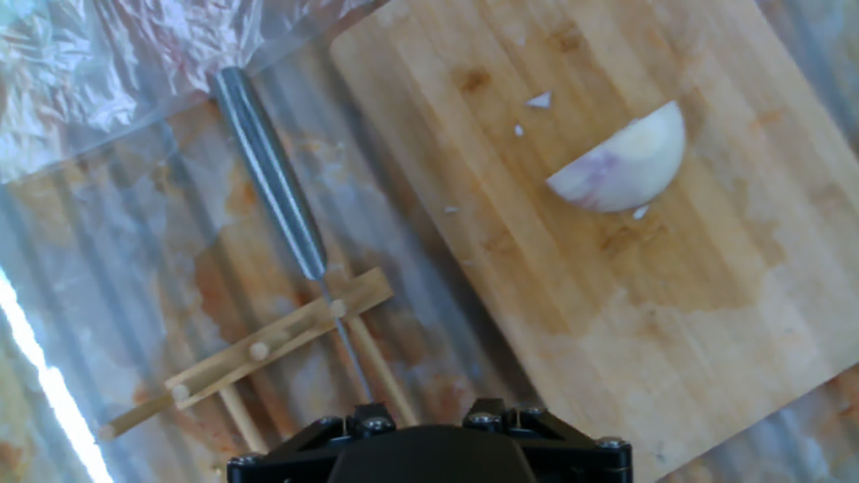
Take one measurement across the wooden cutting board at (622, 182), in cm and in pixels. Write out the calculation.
Actual span ≈ 23.3 cm
Edges: (470, 277), (799, 73)
Span in pixels = √((799 - 470)² + (277 - 73)²) = 387 px
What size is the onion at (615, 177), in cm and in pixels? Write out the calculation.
Actual span ≈ 7.3 cm
Edges: (576, 204), (684, 132)
Span in pixels = √((684 - 576)² + (204 - 132)²) = 130 px
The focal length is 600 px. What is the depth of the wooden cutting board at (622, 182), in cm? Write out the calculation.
Distance = focal length · actual span / span in pixels = 600 · 23.3 / 387 = 36.1 cm
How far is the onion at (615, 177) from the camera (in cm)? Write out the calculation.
Distance = focal length · actual span / span in pixels = 600 · 7.3 / 130 = 33.7 cm
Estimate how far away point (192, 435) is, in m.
0.409
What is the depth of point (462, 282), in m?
0.396
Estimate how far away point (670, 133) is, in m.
0.344
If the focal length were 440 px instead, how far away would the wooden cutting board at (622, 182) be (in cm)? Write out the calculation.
Distance = focal length · actual span / span in pixels = 440 · 23.3 / 387 = 26.5 cm
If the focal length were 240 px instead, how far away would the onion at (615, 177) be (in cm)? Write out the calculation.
Distance = focal length · actual span / span in pixels = 240 · 7.3 / 130 = 13.5 cm
